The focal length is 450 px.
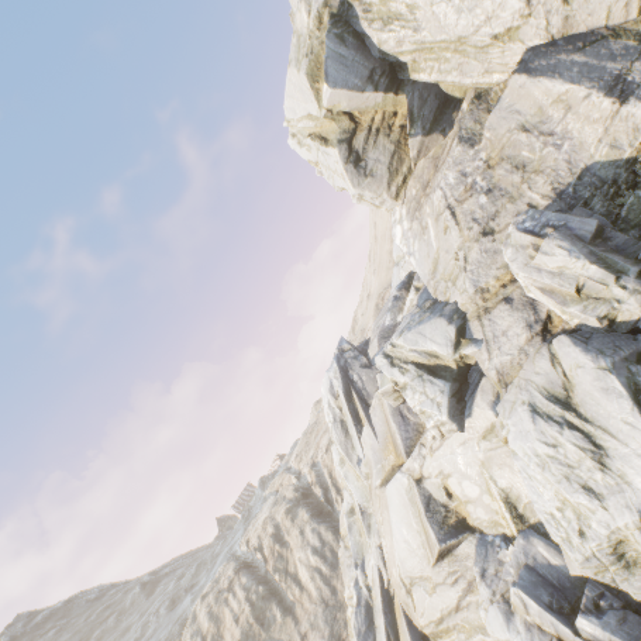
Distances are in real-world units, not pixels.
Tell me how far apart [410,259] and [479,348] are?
7.40 meters

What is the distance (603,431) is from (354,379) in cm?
1515

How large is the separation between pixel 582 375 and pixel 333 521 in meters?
24.4

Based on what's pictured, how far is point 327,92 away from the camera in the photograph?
1992 centimetres

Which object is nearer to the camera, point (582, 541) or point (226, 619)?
point (582, 541)

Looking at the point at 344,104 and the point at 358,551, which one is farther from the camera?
the point at 358,551

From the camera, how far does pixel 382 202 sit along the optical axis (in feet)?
79.3

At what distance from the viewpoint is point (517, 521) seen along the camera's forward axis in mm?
14181

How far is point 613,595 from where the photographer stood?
11.1 m

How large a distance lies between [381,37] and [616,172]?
1061cm

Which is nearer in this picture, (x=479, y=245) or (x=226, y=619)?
(x=479, y=245)

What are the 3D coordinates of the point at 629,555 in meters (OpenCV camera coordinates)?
(7.06, 5.42, 10.04)

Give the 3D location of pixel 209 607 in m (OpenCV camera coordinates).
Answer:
(-9.50, 24.59, 36.24)

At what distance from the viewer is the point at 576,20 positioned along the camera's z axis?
14.2 metres

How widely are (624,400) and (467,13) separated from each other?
1299 centimetres

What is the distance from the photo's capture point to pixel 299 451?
49.6 metres

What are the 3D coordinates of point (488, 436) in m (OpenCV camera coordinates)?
(5.92, 4.15, 15.76)

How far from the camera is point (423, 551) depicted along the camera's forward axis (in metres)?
17.9

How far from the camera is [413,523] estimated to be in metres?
18.6

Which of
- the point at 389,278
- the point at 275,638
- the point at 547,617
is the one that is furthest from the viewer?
the point at 389,278

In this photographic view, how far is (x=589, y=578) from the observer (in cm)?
1149

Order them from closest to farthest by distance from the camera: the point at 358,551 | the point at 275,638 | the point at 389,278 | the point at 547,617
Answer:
the point at 547,617, the point at 358,551, the point at 275,638, the point at 389,278

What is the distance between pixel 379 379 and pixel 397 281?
957cm
